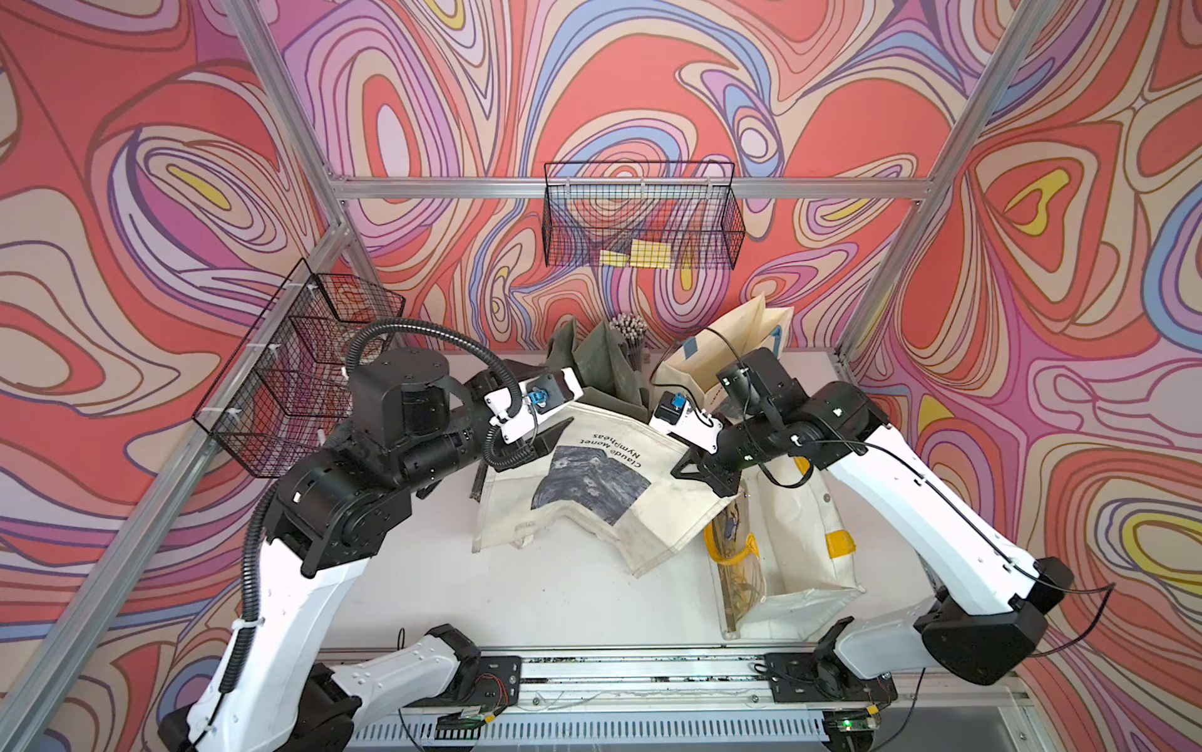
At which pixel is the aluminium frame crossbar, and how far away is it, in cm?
(551, 190), 89.7 cm
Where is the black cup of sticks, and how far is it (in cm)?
(630, 328), 101.9 cm
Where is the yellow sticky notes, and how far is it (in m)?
(646, 253), 0.937 m
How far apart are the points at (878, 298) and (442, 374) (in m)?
1.10
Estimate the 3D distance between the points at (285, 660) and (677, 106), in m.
0.95
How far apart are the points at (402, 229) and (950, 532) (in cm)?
106.4
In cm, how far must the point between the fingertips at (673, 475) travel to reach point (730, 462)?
11.7
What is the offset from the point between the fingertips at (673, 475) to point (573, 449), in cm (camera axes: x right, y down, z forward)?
-14.7, -3.8, 0.1
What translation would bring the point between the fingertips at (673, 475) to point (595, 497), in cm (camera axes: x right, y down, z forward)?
-11.6, 5.5, 10.4
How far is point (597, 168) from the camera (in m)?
0.92
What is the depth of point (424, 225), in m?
0.99
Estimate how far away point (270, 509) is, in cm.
35.0
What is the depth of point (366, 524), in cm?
34.1
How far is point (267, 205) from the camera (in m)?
0.76
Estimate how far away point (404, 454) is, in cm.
38.7
